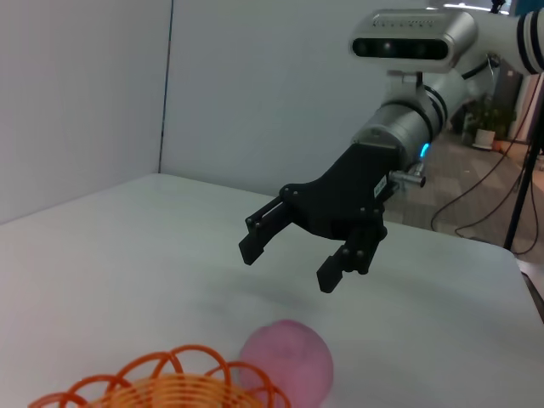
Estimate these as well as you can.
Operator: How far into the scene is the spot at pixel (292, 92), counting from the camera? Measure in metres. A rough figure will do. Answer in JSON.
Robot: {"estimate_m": 0.80}
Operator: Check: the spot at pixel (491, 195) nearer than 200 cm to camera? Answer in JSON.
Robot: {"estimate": false}
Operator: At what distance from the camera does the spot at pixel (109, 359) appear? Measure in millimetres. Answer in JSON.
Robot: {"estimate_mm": 360}
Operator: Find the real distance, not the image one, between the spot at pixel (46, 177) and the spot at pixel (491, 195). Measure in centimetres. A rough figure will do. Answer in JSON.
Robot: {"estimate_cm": 333}
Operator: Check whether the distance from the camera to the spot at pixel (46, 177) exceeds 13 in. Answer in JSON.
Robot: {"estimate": true}
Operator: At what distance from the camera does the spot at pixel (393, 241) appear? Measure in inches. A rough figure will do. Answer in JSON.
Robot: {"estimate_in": 27}
